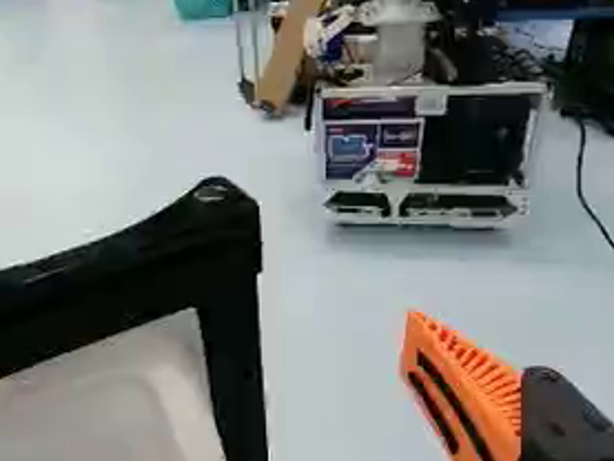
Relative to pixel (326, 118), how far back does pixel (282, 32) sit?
Approx. 0.82 m
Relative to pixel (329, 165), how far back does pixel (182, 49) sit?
Approx. 2.06 m
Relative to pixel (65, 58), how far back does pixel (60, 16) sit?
Approx. 1.45 m
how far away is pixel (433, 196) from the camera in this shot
Approx. 1.61 m
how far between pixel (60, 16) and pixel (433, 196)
Approx. 4.93 m
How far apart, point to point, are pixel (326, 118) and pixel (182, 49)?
Approx. 2.52 m
